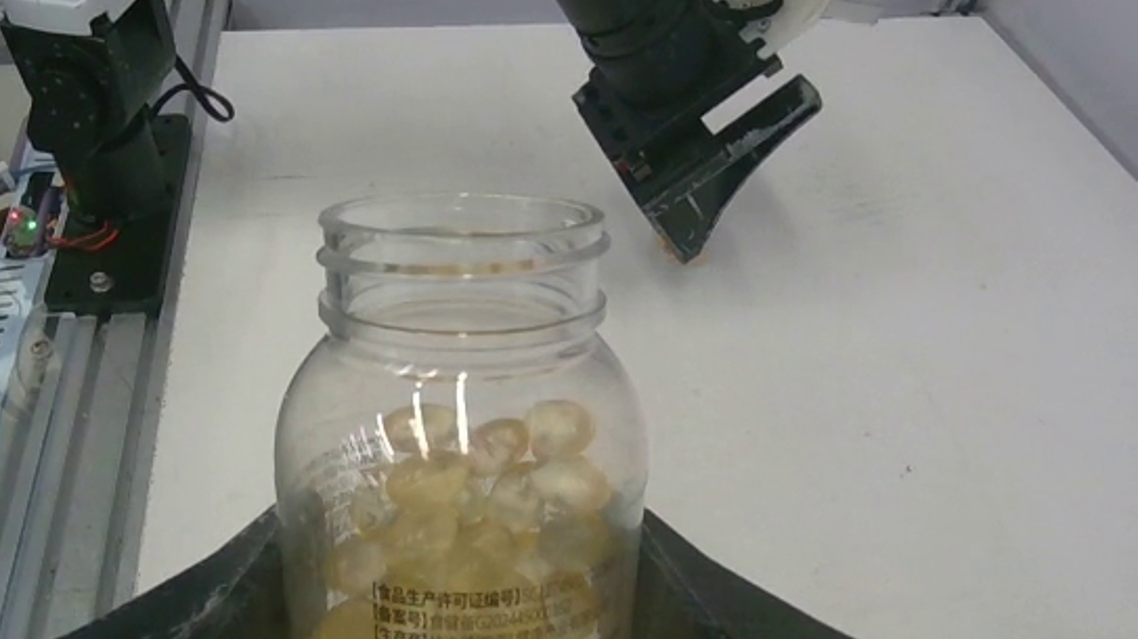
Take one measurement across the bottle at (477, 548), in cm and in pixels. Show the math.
Real size ~ 4.7 cm
Edges: (283, 548), (636, 548)
Apparent size = 636 - 283 = 353 px
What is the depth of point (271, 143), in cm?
60.5
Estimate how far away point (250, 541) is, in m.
0.12
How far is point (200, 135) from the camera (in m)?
0.61
